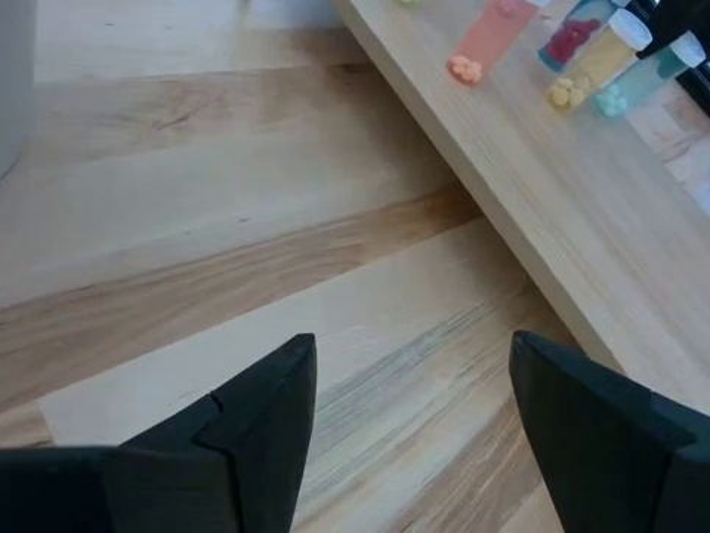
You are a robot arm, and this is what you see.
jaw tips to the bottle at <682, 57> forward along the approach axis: 21.9 cm
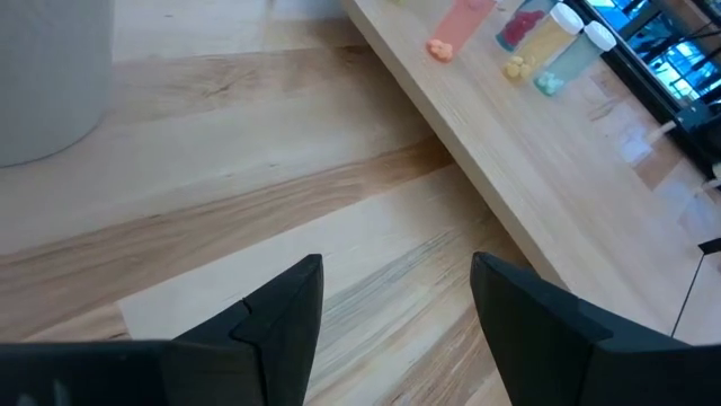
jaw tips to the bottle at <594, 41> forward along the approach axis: 21.8 cm
